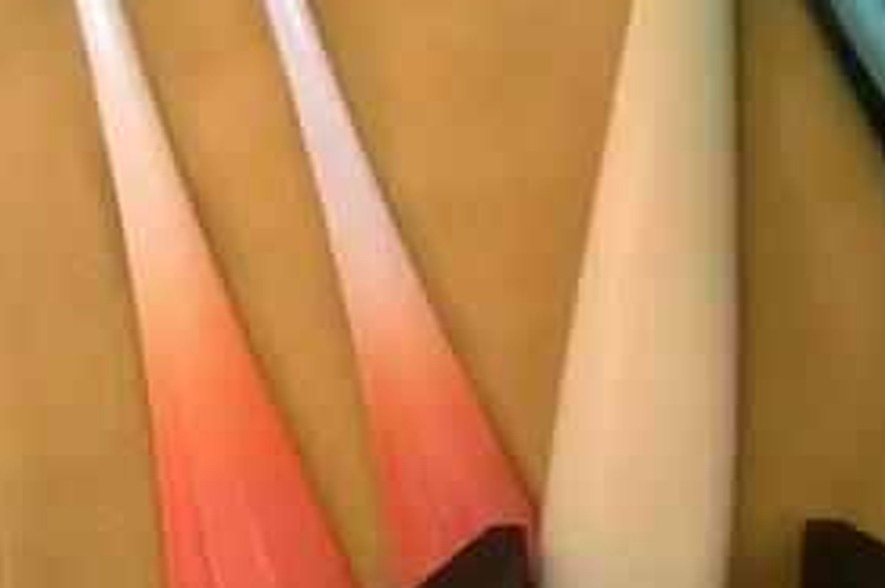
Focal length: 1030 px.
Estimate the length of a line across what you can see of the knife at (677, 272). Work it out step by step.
Physical size ≈ 1.7 cm
Endpoints: (583, 265), (734, 277)
Apparent size = √((734 − 583)² + (277 − 265)²) = 151 px
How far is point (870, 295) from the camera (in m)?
0.114
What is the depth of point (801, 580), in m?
0.106
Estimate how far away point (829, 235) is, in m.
0.117
